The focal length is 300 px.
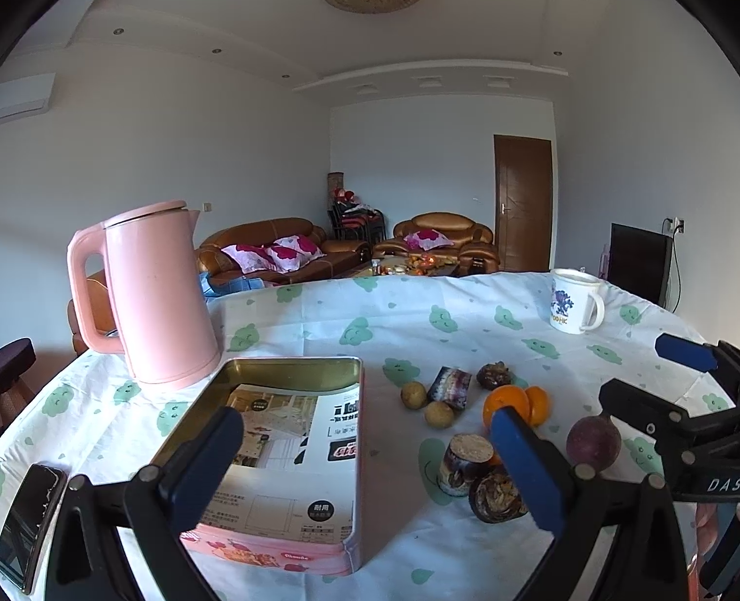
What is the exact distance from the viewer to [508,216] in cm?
392.0

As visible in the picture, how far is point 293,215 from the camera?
12.664 feet

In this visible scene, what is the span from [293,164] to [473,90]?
2.833 meters

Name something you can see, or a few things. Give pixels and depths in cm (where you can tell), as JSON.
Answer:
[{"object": "open pink tin", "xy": [296, 459], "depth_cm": 21.9}, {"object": "pink kettle", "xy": [155, 302], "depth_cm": 28.6}, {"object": "phone", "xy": [30, 517]}]

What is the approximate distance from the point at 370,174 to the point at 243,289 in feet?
11.546

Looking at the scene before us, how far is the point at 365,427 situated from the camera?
0.855ft

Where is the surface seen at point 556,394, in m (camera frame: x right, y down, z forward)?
(0.215, 0.103, 0.281)

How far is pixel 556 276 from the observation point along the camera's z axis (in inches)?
17.12

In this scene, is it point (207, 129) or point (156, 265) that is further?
point (207, 129)

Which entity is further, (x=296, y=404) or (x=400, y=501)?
(x=296, y=404)

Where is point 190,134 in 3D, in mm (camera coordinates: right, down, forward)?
(-1704, -1645, 2181)

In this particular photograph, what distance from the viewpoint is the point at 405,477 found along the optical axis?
0.201 m

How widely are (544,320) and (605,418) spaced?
34.7 centimetres

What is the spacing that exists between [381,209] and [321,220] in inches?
36.70

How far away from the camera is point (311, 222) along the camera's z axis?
3873mm

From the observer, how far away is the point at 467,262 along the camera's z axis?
3.261m

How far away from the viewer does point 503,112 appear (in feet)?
11.351

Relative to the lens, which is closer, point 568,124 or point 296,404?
point 296,404
